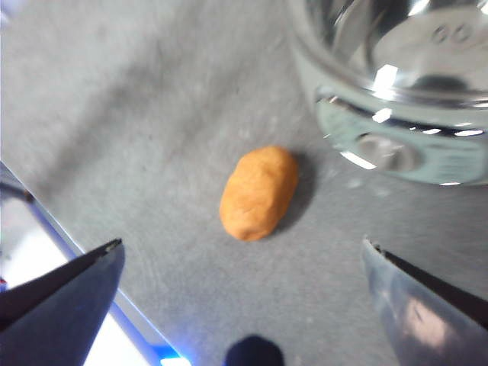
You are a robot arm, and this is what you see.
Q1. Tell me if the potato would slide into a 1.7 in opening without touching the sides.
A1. No

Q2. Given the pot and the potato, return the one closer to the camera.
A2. The pot

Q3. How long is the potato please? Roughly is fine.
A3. About 4 in

